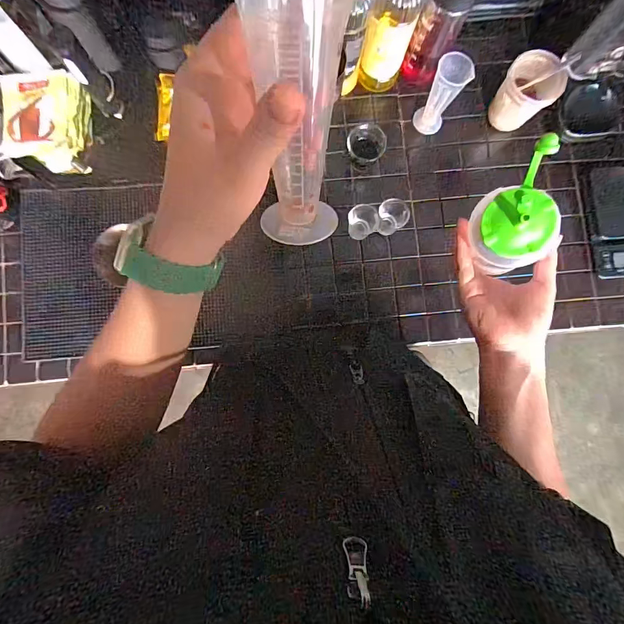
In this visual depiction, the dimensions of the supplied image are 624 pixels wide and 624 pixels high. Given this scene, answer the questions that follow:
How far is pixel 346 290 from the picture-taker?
0.65 meters

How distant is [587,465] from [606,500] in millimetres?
168

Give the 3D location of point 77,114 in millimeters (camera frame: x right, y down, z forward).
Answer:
(-344, -290, 542)

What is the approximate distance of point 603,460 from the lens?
154.4cm

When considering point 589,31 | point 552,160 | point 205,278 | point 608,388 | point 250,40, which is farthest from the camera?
point 608,388

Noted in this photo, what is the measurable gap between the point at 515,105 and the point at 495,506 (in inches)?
24.31

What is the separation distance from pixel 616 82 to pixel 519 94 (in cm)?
16.6

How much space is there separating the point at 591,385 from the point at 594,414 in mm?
126

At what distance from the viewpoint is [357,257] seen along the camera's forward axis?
0.65 metres

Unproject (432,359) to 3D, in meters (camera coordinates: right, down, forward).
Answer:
(0.206, 0.082, 0.633)

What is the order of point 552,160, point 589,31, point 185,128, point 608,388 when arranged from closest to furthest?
point 185,128 → point 589,31 → point 552,160 → point 608,388

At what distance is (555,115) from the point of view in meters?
0.67

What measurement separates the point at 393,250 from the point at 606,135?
428 mm

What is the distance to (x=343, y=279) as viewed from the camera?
645 millimetres

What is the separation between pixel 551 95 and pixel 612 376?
1.35m

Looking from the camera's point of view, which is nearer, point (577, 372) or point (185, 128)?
point (185, 128)

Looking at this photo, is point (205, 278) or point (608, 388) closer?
point (205, 278)

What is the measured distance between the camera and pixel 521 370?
13.91 inches

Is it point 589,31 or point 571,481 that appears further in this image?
point 571,481

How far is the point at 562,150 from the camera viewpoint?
27.23 inches

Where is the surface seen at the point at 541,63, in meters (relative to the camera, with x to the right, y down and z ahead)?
(0.361, -0.390, 0.579)

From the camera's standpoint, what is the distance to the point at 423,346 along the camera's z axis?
63.7 centimetres

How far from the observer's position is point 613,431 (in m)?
1.52
